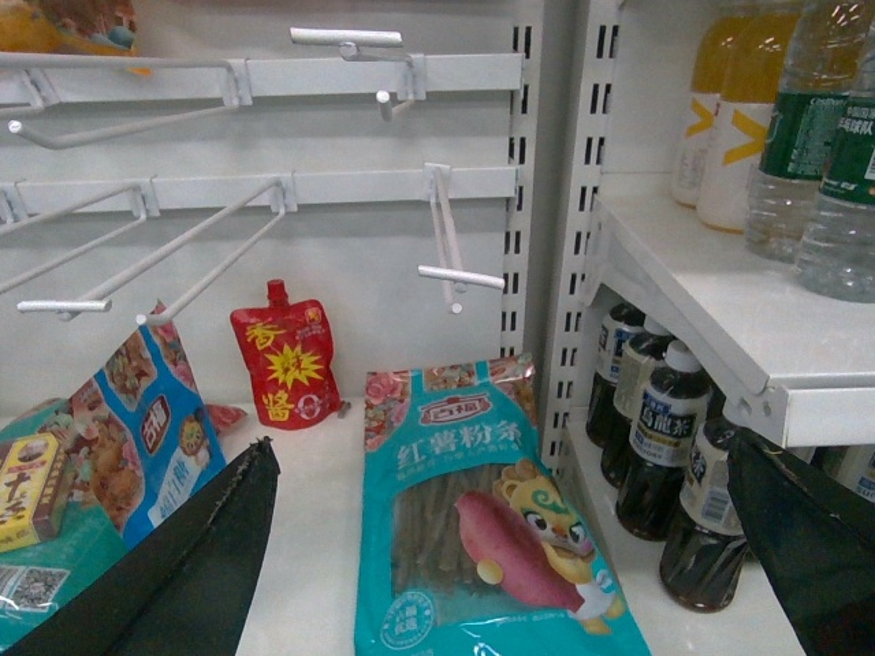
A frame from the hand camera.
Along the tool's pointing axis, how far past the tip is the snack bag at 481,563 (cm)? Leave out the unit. 19.2
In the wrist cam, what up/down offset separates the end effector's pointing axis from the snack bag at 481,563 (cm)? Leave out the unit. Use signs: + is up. -28.4
